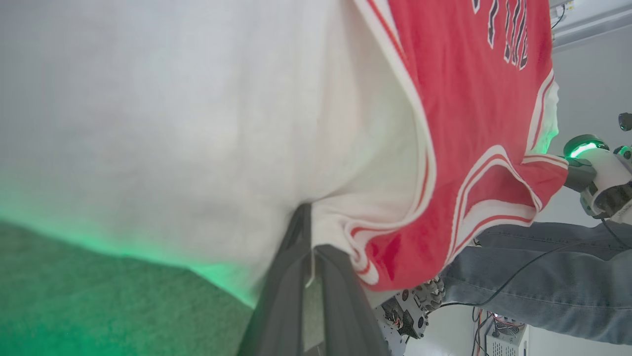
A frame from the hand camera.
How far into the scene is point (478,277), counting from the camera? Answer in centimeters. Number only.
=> 63.3
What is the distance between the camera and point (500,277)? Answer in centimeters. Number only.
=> 60.5
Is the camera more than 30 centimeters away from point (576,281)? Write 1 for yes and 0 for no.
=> 1
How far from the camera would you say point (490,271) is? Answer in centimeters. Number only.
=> 62.6
